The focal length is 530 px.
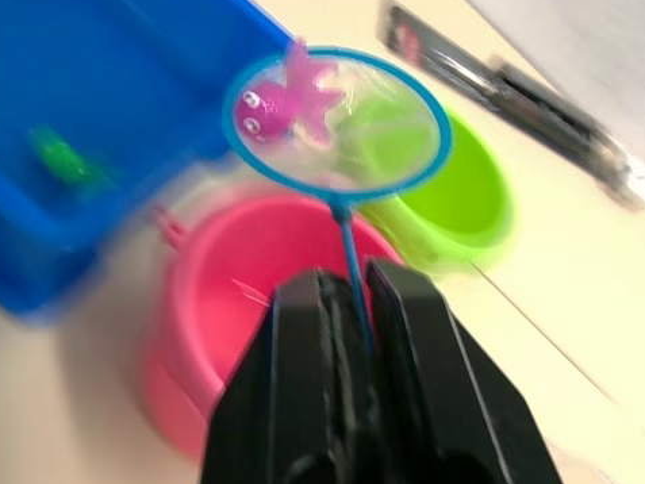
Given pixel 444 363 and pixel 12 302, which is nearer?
pixel 444 363

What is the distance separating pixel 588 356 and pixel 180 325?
378 mm

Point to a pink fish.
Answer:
(288, 104)

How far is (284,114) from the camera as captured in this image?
0.600 feet

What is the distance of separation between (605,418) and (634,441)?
0.106ft

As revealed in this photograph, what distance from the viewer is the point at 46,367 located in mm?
235

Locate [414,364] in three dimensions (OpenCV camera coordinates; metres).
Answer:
(0.011, 0.015, 0.065)

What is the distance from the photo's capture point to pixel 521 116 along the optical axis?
581 mm

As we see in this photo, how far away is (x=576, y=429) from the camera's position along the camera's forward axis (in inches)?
15.71

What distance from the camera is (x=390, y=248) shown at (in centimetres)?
24.3

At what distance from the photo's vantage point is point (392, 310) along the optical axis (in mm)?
74

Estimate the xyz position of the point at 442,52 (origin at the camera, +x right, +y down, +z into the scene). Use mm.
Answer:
(129, -204, 565)

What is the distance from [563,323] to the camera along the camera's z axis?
0.45 meters

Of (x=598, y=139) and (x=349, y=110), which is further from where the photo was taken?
(x=598, y=139)

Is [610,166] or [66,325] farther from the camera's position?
[610,166]

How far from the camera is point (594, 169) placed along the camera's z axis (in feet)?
2.02

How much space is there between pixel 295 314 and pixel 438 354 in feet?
0.06

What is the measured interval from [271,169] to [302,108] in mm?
27
